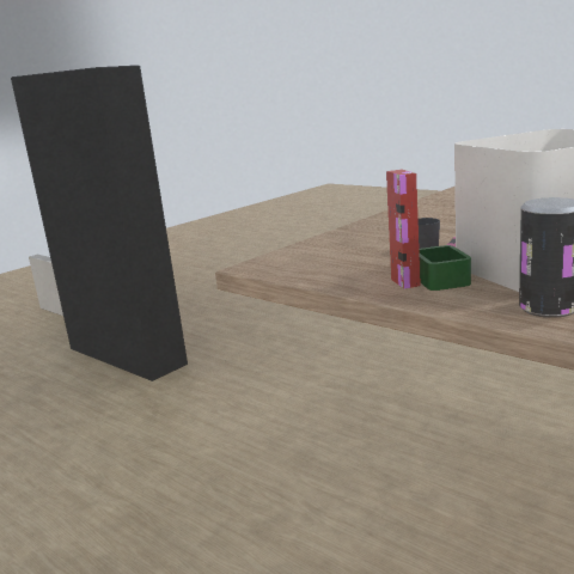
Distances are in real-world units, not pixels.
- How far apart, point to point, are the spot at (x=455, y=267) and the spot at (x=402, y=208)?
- 0.100 m.
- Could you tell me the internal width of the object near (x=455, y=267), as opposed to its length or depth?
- 0.048 m.
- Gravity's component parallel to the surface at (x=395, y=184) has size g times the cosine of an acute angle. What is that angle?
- 0 degrees.
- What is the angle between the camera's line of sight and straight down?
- 72 degrees.
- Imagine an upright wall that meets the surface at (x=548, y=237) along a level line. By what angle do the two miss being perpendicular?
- 90 degrees.
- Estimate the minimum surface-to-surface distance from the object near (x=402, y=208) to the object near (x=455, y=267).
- 0.005 m.
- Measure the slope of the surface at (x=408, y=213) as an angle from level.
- 90 degrees.
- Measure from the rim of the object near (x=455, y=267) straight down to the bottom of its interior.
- 0.030 m.
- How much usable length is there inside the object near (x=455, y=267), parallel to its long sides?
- 0.065 m.
